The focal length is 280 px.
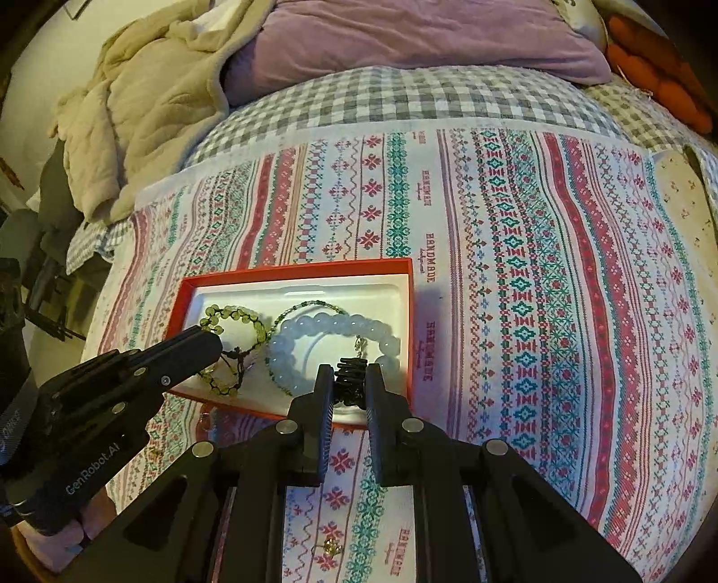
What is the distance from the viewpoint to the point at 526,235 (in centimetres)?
19.7

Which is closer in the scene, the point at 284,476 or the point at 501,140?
the point at 284,476

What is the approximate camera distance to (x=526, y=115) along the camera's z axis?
0.233 metres

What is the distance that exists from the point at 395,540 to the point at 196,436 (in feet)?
0.634

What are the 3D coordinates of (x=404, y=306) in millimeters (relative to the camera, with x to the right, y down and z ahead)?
(33, 1, 170)

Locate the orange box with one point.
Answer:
(405,314)

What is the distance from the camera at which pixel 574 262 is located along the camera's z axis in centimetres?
17.6

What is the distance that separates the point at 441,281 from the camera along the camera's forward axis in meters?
0.208

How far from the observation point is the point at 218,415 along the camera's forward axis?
0.212m

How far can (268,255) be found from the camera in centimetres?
26.0

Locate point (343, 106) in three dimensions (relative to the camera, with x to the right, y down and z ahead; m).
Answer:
(-0.012, -0.264, 0.302)

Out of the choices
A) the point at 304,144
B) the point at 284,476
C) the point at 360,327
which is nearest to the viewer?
the point at 284,476

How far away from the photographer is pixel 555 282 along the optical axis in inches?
6.96

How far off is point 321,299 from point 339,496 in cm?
14.3

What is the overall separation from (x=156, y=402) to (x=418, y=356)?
0.168 m

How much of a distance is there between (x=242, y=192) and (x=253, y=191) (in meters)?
0.018

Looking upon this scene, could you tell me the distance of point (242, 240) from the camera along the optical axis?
28.3cm

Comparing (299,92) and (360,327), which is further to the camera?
(299,92)
